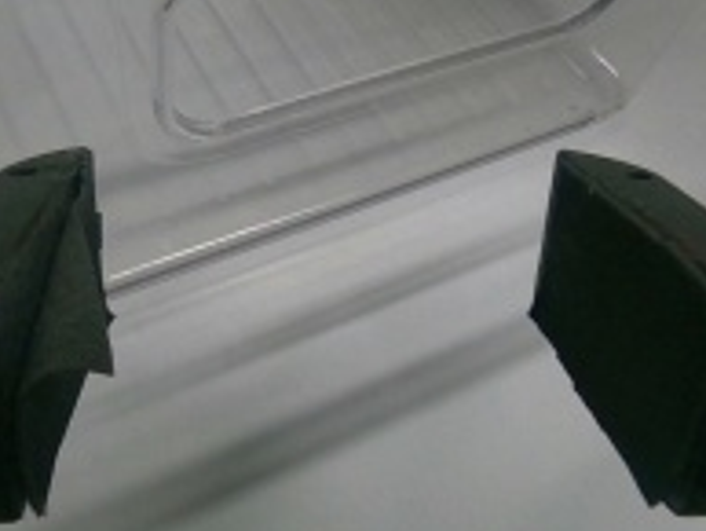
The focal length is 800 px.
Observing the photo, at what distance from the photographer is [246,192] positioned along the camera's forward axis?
16.0 centimetres

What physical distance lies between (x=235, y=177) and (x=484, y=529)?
0.267 ft

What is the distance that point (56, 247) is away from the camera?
0.281ft

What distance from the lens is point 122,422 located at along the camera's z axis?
5.19 inches

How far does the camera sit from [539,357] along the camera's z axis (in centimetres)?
15.6

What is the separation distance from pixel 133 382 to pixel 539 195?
0.095 metres

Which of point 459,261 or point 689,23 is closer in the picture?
point 459,261

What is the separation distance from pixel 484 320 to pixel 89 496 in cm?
8.0

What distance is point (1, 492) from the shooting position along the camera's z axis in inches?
2.94

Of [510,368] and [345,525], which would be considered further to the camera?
[510,368]

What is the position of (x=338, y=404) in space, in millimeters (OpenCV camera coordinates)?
(-3, 25, 142)

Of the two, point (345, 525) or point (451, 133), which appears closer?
point (345, 525)

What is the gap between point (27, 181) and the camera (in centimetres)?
9.1

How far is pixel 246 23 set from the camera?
18.6 cm

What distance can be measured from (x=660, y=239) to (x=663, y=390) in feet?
0.052

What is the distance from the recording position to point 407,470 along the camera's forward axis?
0.138m

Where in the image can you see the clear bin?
[239, 42]

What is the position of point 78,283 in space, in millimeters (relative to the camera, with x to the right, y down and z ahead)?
(-31, 2, 88)
